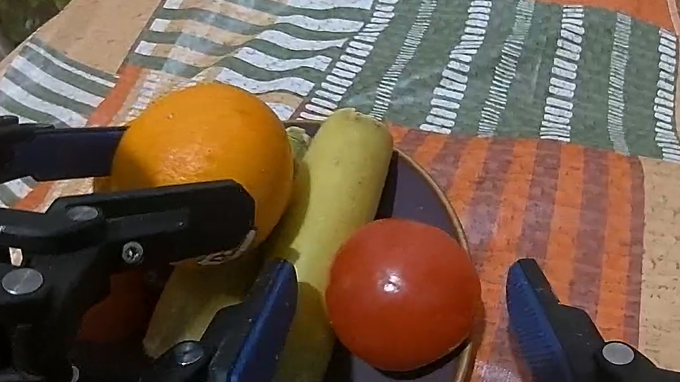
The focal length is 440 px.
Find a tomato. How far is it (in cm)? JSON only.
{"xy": [403, 293], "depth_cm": 11.6}
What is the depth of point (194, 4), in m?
0.324
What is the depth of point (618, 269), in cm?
15.7
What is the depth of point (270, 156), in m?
0.124
